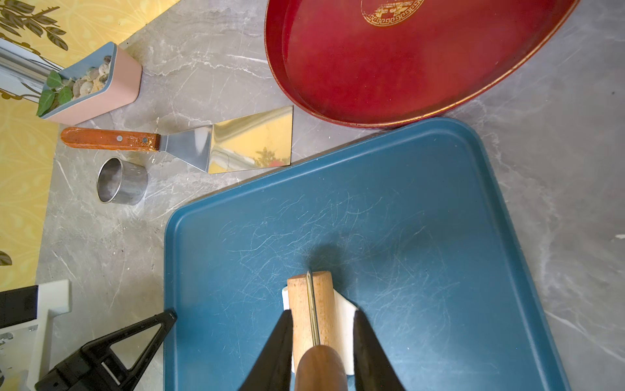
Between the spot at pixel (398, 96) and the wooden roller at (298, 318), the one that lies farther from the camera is the spot at pixel (398, 96).
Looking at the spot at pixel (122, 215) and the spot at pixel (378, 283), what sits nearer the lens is the spot at pixel (378, 283).
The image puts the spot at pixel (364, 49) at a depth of 9.1 inches.
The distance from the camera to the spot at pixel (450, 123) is 7.5 inches.
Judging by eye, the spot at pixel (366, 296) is 7.6 inches from the camera.
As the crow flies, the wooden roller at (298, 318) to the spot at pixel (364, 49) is 9.8 inches.
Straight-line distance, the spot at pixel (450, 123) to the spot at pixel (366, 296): 6.2 inches.
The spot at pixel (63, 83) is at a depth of 17.1 inches.
